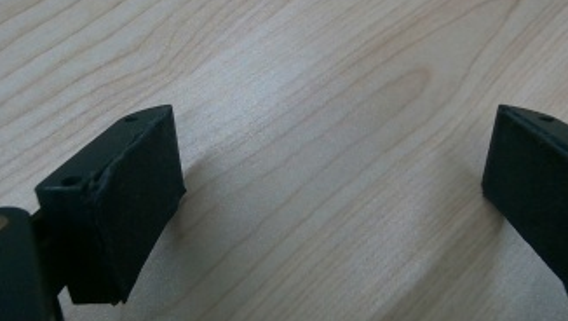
Out of the spot at pixel (x=187, y=28) and the spot at pixel (x=178, y=239), which one is the farther away? Answer in a sentence.
Answer:
It would be the spot at pixel (x=187, y=28).
How far away does the spot at pixel (x=546, y=86) sit from the point where this was shot? A rough figure will do. Tell me briefly.
Answer:
115 millimeters.
the depth at the spot at pixel (x=558, y=222)? A rough figure will do. Tell me briefly.
Answer:
About 72 millimeters from the camera.
Roughly how far is the spot at pixel (x=546, y=86) from the spot at pixel (x=558, y=222) in the actual scene? A rough figure will do. Answer in a sentence.
Answer:
The distance is about 64 millimeters.
What's the distance to the spot at pixel (x=190, y=126) from the camera position? A rough figure will do. Tell me briefly.
Answer:
About 116 millimeters.
